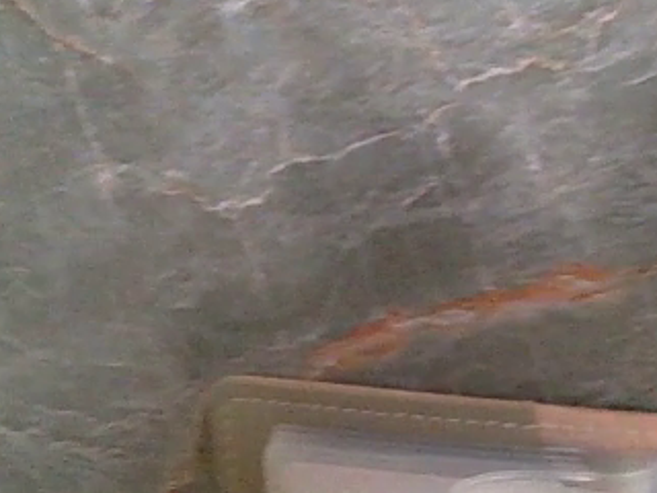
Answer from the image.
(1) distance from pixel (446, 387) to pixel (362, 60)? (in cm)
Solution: 5.2 centimetres
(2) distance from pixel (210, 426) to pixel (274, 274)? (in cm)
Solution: 3.3 centimetres
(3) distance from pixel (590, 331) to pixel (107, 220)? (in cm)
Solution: 8.8 centimetres
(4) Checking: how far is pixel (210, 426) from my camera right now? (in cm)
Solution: 14.9 centimetres
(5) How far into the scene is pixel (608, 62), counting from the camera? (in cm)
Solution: 10.7 centimetres
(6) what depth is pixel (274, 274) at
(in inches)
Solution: 5.4 inches
